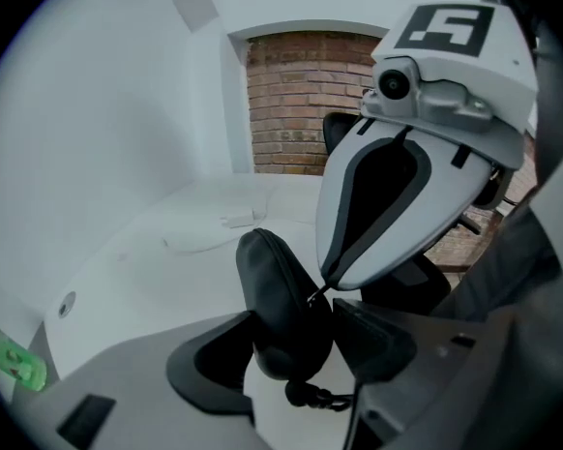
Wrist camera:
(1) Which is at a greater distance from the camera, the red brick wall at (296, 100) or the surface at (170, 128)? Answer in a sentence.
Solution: Of the red brick wall at (296, 100) and the surface at (170, 128), the more remote from the camera is the red brick wall at (296, 100).
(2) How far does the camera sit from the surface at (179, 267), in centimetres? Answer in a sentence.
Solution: From the lens, the surface at (179, 267) is about 21.3 cm away.
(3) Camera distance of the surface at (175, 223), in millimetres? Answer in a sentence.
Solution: Measured from the camera, the surface at (175, 223) is 330 mm away.
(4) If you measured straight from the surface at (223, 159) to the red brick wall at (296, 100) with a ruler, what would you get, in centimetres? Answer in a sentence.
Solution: In the real scene, the surface at (223, 159) and the red brick wall at (296, 100) are separated by 44.2 cm, point to point.
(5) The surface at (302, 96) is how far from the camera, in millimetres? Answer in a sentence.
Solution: From where the picture was taken, the surface at (302, 96) is about 554 mm away.
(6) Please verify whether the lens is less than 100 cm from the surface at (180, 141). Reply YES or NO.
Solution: YES
